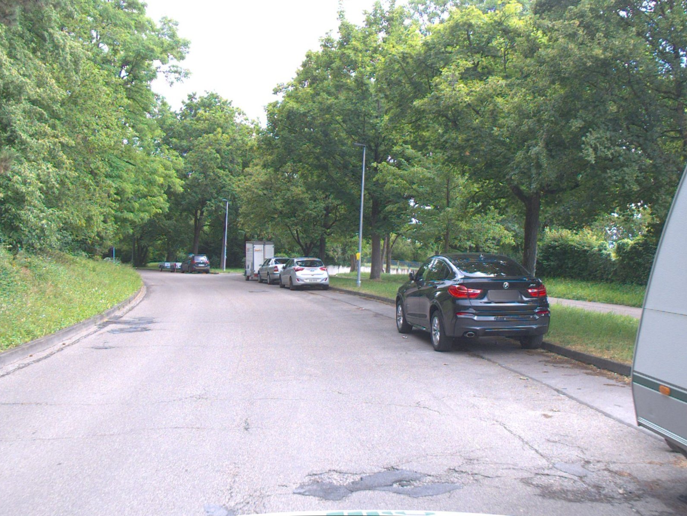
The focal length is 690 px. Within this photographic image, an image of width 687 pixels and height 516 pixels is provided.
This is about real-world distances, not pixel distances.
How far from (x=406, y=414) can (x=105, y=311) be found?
12.0 meters

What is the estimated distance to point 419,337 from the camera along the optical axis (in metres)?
13.8

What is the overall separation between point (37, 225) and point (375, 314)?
9.19 meters

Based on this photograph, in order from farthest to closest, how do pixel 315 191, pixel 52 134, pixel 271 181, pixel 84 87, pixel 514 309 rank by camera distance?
pixel 271 181 > pixel 315 191 > pixel 84 87 > pixel 52 134 > pixel 514 309

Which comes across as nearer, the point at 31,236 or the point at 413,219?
the point at 31,236

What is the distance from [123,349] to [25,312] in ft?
7.72

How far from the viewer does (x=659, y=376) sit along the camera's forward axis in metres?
4.56

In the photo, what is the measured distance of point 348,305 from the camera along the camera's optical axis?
76.6ft

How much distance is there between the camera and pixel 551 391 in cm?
822

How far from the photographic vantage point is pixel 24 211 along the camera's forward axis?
1629cm

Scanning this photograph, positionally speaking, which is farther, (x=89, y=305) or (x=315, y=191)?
(x=315, y=191)

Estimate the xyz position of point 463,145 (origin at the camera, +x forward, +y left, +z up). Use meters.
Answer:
(15.44, -2.67, 2.39)

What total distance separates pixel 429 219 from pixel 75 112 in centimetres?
1377

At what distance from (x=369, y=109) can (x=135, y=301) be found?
40.5 ft

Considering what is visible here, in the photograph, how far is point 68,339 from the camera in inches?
512

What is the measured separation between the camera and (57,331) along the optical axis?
12.8 metres

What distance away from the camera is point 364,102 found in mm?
30060

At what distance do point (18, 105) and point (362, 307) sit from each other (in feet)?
37.1

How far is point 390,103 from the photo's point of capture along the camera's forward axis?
19142mm

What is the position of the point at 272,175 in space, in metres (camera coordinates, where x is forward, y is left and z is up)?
(41.71, 4.28, 4.75)

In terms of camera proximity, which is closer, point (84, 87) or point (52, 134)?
point (52, 134)

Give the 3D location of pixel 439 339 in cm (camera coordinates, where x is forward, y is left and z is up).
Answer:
(1200, -166, -133)

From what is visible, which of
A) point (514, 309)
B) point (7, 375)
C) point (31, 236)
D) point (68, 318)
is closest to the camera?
point (7, 375)
